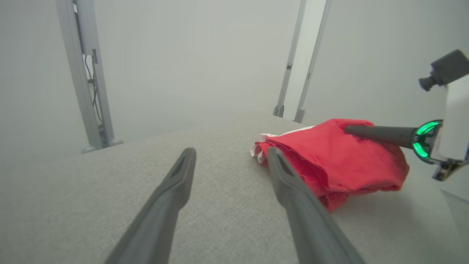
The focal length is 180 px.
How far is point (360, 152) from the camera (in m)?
0.219
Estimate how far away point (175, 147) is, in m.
0.309
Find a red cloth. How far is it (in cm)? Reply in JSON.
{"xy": [346, 165], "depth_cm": 20.9}
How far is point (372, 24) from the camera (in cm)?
77.3
